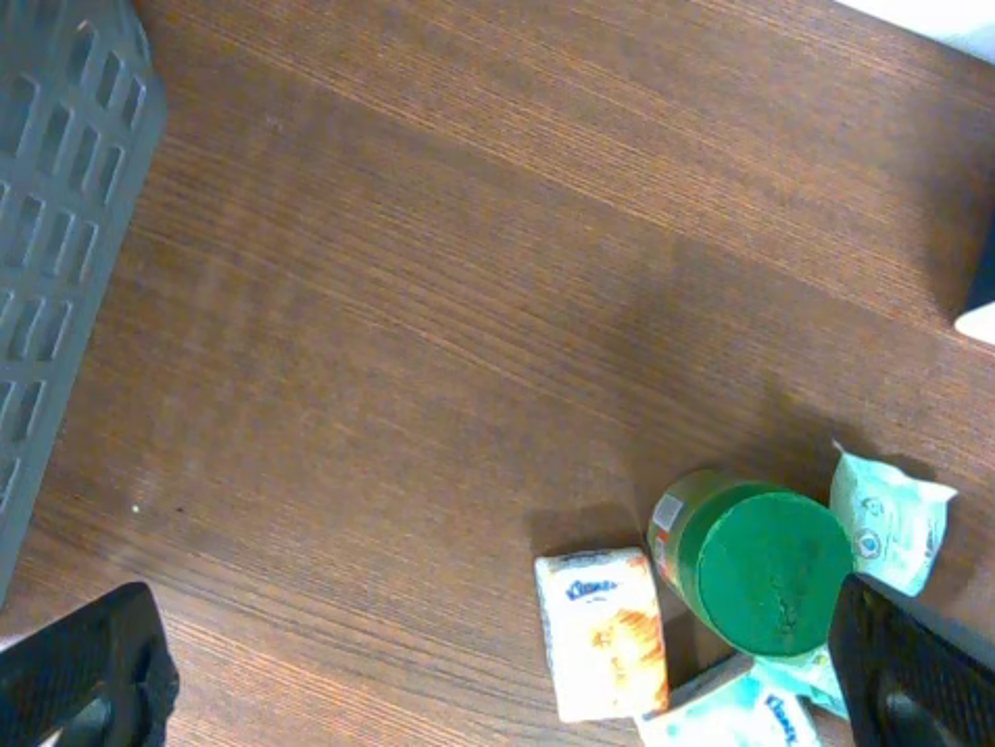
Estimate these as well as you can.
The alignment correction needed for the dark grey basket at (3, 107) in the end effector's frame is 16.9 centimeters to the left and 5.4 centimeters up.
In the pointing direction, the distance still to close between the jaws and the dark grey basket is 17.3 centimeters.
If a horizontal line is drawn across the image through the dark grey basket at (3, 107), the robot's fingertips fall below it.
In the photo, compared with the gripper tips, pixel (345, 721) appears lower.
